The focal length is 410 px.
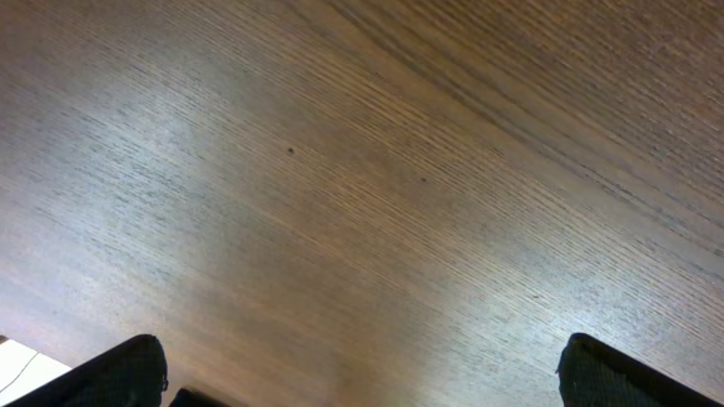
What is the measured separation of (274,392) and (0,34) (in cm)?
28.2

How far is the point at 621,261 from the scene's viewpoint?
0.633 feet

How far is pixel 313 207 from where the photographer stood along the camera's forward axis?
216mm

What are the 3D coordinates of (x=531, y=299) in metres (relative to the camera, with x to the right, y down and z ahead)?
(0.091, 0.052, 0.216)

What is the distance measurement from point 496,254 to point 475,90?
8.5cm

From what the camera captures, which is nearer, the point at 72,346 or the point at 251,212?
the point at 251,212

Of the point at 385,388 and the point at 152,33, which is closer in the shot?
the point at 152,33

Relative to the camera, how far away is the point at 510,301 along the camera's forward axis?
22.0cm

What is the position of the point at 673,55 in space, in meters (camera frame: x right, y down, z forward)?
(0.114, -0.054, 0.146)

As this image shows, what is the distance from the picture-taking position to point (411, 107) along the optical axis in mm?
177

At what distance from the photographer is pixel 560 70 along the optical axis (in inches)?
6.19

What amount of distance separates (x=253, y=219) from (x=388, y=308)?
0.095 metres

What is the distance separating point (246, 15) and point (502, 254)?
0.537 ft

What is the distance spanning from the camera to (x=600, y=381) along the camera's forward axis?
0.078m

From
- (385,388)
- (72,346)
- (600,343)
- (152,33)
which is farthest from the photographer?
(72,346)

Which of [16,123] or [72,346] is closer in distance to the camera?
[16,123]

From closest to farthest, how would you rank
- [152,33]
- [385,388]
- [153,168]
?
1. [152,33]
2. [153,168]
3. [385,388]

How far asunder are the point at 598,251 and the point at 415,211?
0.295 ft

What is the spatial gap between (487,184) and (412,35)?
0.243 ft

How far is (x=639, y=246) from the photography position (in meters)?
0.187

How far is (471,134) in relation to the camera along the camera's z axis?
178mm

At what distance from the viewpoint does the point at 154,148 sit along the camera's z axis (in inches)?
8.64

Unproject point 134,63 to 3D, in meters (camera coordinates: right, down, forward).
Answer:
(-0.109, -0.067, 0.196)
